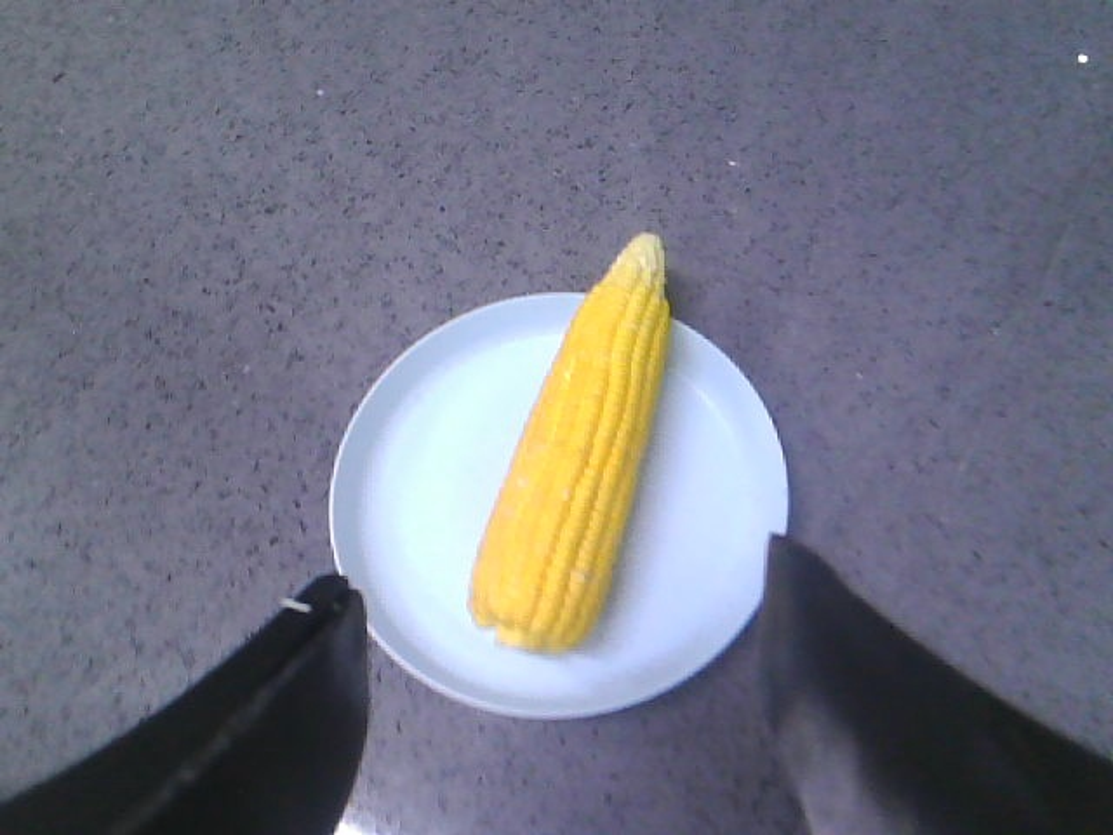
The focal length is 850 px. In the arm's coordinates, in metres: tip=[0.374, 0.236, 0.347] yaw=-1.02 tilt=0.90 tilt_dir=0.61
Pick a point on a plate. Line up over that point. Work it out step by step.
Plate: at (423, 460)
Going straight down, the gripper lands at: (622, 809)
Offset right in the picture ≈ -0.078 m
Offset up in the picture ≈ 0.136 m
Picture right, in the arm's axes = (cos(yaw), sin(yaw)) = (cos(-1.02), sin(-1.02)) = (0.523, -0.852)
Picture up, in the arm's axes = (-sin(yaw), cos(yaw)) = (0.852, 0.523)
Move = offset right × picture right + offset up × picture up = -0.078 × (0.523, -0.852) + 0.136 × (0.852, 0.523) = (0.075, 0.138) m
Goal = tip + move = (0.374, 0.236) + (0.075, 0.138) = (0.449, 0.374) m
Distance to move = √(0.075² + 0.138²) = 0.157 m
Lined up already (within 0.02 m)? 0.157 ≥ 0.02, so no
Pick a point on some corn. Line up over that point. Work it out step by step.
Corn: at (550, 543)
Going straight down, the gripper lands at: (622, 809)
Offset right in the picture ≈ -0.020 m
Offset up in the picture ≈ 0.080 m
Picture right, in the arm's axes = (cos(yaw), sin(yaw)) = (cos(-1.02), sin(-1.02)) = (0.523, -0.852)
Picture up, in the arm's axes = (-sin(yaw), cos(yaw)) = (0.852, 0.523)
Move = offset right × picture right + offset up × picture up = -0.020 × (0.523, -0.852) + 0.080 × (0.852, 0.523) = (0.058, 0.059) m
Goal = tip + move = (0.374, 0.236) + (0.058, 0.059) = (0.432, 0.295) m
Distance to move = √(0.058² + 0.059²) = 0.083 m
Lined up already (within 0.02 m)? 0.083 ≥ 0.02, so no
